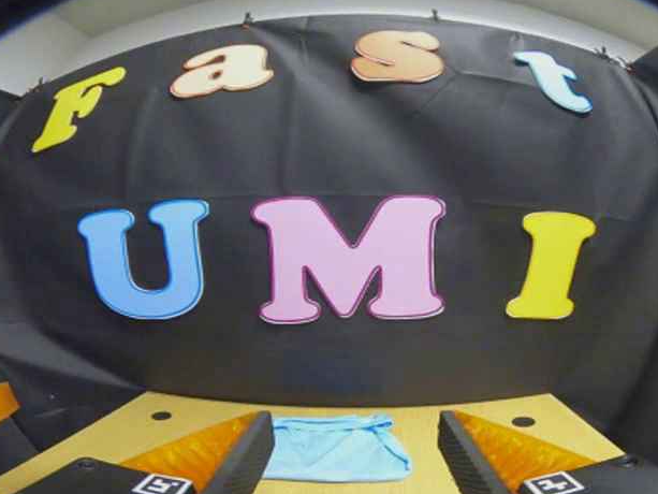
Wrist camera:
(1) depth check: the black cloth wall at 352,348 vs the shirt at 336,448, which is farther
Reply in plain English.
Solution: Out of the black cloth wall at 352,348 and the shirt at 336,448, the one further from the camera is the black cloth wall.
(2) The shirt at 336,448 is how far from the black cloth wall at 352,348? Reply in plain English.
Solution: Measured point to point, the black cloth wall at 352,348 and the shirt at 336,448 are 25.9 cm apart.
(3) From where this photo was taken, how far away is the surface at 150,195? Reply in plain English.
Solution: The surface at 150,195 has a depth from the camera of 69.1 cm.
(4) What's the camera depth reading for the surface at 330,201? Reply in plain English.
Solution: Relative to the camera, the surface at 330,201 sits at a depth of 65.3 cm.
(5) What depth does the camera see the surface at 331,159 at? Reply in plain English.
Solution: The surface at 331,159 sits 64.8 cm from the camera.
